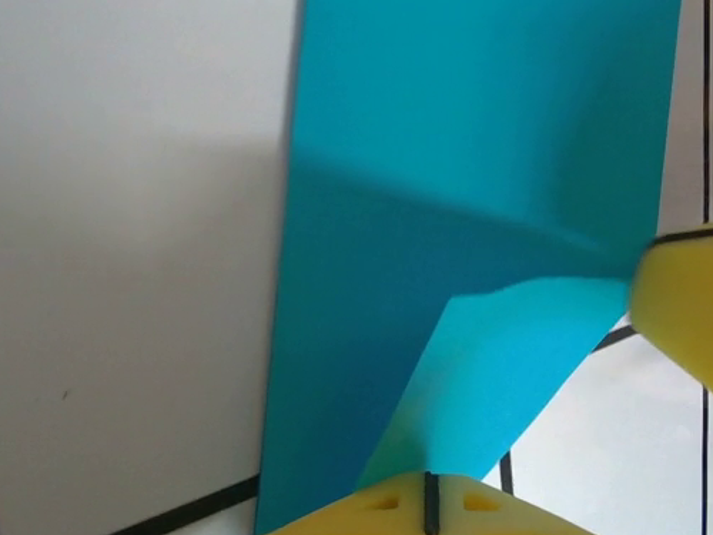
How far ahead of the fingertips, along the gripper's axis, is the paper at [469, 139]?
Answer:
about 5.4 centimetres
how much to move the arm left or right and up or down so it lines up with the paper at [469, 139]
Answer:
0.8 centimetres right, 4.9 centimetres up
